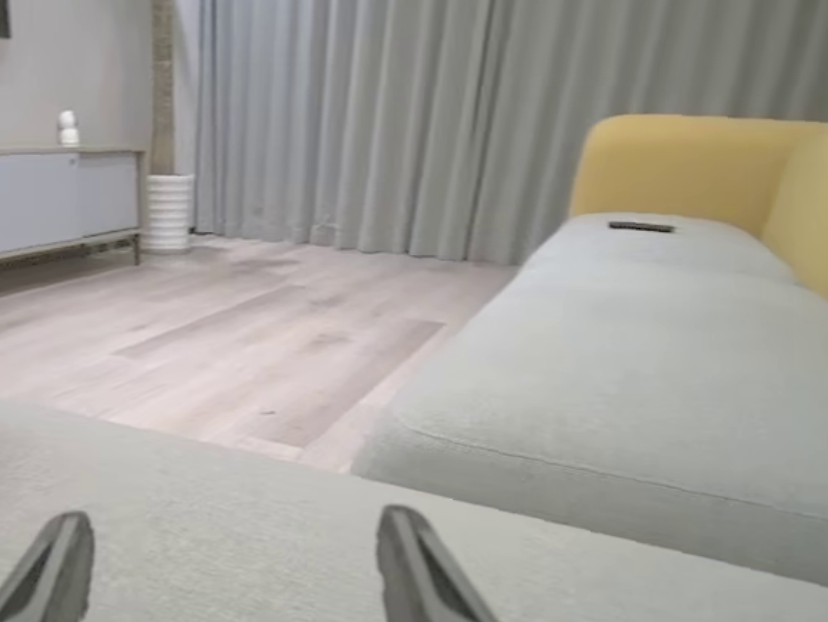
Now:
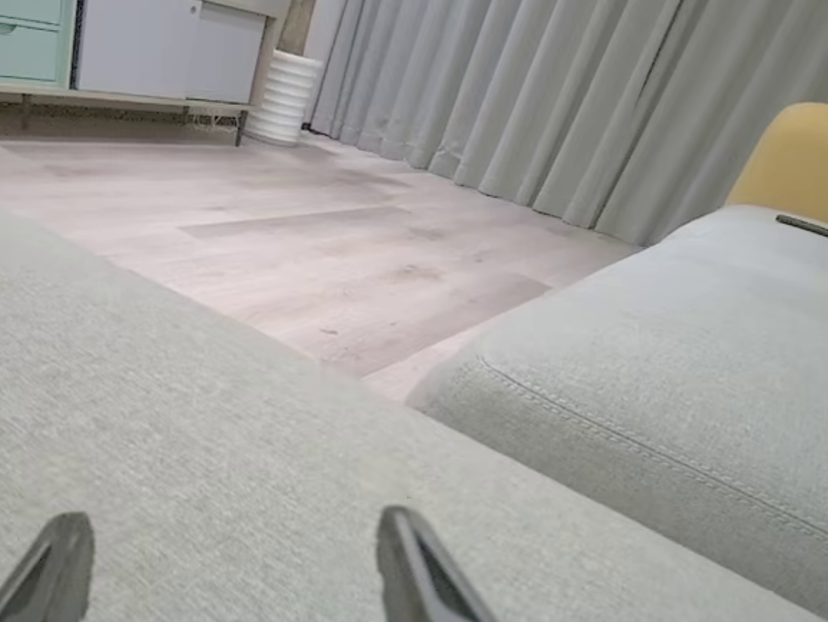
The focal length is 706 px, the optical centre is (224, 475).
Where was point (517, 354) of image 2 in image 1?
[424, 413]
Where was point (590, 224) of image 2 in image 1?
[463, 255]
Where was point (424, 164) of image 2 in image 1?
[305, 238]
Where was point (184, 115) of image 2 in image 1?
[83, 248]
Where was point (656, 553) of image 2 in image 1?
[528, 531]
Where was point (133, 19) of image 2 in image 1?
[23, 183]
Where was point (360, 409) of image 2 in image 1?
[331, 489]
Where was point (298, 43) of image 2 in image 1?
[168, 164]
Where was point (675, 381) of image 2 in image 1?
[537, 405]
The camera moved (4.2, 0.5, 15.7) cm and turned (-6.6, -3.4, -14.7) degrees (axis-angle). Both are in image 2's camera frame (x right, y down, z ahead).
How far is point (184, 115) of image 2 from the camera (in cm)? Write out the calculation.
In image 1: (83, 248)
Lens distortion: small
With the camera's turn undone = (83, 248) rotated by (6.6, 3.4, 14.7) degrees = (195, 133)
Disparity in y = 133 - 115 = 18 px
Pixels from centre = 133 - 475 = -342 px
Depth = (focal length * move down - pixels from centre * move ahead) / disparity = (706 * 0.5 - (-342) * 15.7) / 18 = (353 - (-5369.4)) / 18 = 5722.4 / 18 = 317.9 cm
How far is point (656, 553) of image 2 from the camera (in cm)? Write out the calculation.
In image 1: (528, 531)
Lens distortion: small
With the camera's turn undone = (528, 531) rotated by (6.6, 3.4, 14.7) degrees = (561, 533)
Disparity in x = 561 - 656 = -95 px
Pixels from centre = 561 - 224 = 337 px
Depth = (focal length * move right - pixels from centre * move ahead) / disparity = (706 * 4.2 - 337 * 15.7) / (-95) = (2965.2 - 5290.9) / (-95) = -2325.7 / (-95) = 24.5 cm
